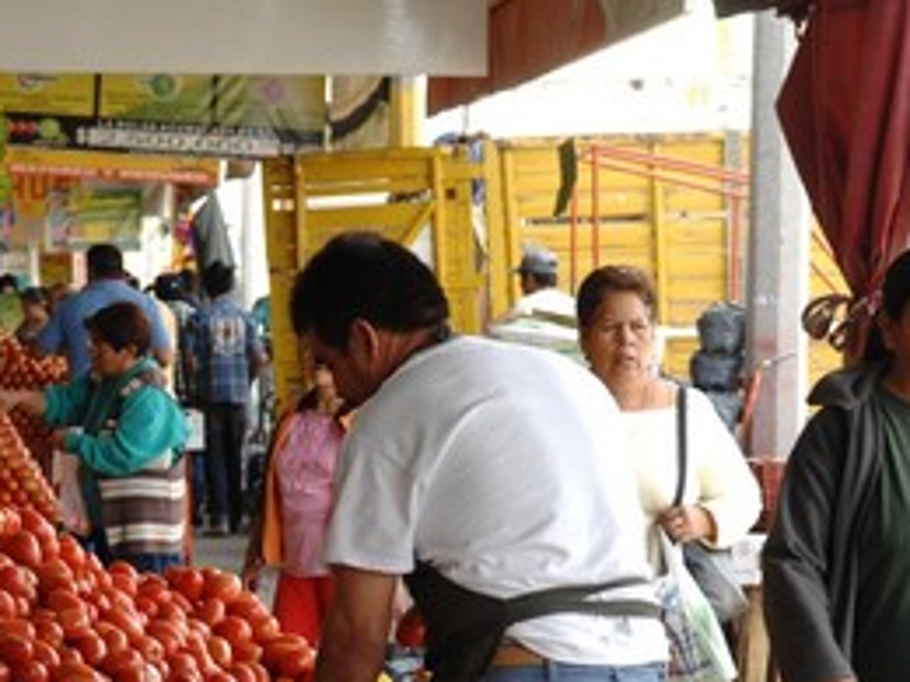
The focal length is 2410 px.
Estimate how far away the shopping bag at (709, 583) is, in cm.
673.8
